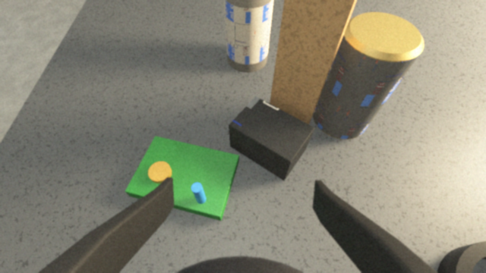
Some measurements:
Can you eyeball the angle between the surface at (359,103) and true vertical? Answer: 0 deg
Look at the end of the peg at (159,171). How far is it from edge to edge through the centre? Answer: 2.2 centimeters
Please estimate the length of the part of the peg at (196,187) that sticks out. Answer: 3.0 centimeters
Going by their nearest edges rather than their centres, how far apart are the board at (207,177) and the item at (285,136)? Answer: 0.9 centimeters
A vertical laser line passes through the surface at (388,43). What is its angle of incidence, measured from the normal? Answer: 0 deg
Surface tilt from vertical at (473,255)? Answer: 90 deg
